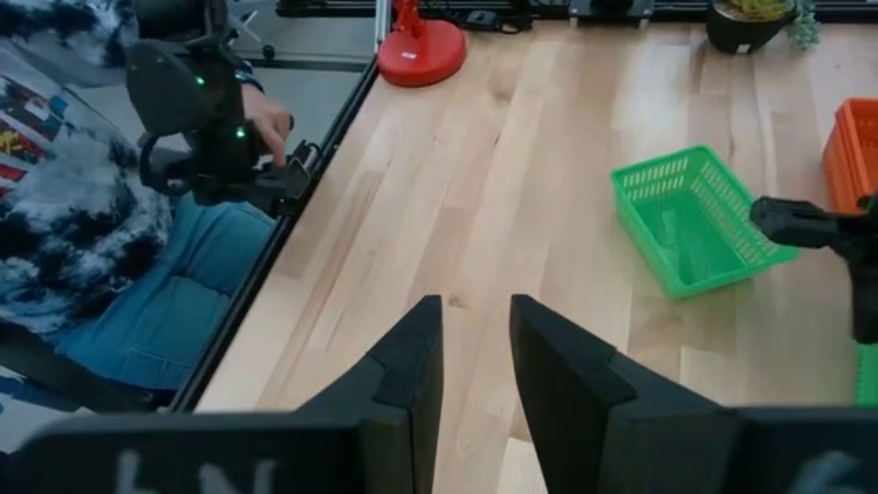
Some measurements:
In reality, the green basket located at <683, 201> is 4.5 in wide.
